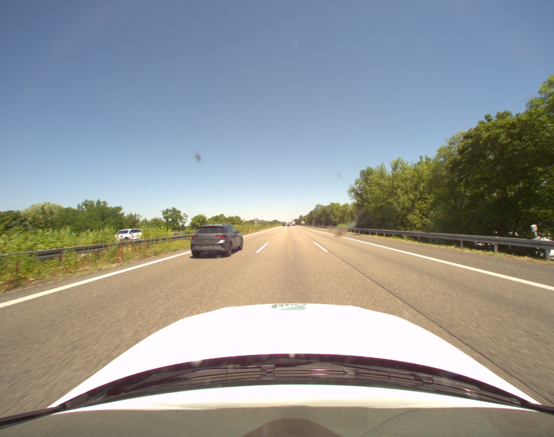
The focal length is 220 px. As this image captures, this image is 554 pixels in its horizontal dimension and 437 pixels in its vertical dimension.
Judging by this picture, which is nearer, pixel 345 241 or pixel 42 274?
pixel 42 274

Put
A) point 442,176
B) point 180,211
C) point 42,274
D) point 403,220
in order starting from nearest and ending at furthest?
point 42,274
point 442,176
point 403,220
point 180,211

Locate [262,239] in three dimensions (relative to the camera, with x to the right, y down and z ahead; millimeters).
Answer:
(-1396, 2118, 22356)

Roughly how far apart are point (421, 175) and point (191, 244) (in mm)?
23467

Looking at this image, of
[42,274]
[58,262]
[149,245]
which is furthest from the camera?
[149,245]

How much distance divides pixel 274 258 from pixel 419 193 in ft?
67.3

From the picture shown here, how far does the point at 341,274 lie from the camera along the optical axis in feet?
21.0

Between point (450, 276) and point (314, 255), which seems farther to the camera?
point (314, 255)

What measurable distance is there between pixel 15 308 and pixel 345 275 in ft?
23.5

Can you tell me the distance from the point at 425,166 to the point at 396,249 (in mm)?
14772

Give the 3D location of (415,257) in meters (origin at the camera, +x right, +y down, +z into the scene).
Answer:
(5.94, 1.66, 9.06)

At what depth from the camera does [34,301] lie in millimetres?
4789

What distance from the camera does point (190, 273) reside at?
7.03 m

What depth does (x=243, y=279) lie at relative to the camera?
19.8 feet

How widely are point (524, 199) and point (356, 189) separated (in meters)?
25.6

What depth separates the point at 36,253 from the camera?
718 cm

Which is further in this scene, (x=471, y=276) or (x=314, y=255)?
(x=314, y=255)

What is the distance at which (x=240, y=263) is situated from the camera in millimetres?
8711

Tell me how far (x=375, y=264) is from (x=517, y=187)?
1252cm

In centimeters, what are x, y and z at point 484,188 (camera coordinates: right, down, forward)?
(1172, -164, 1185)

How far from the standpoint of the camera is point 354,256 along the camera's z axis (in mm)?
9706

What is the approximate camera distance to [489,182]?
1269 cm

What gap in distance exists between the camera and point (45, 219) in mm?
31387
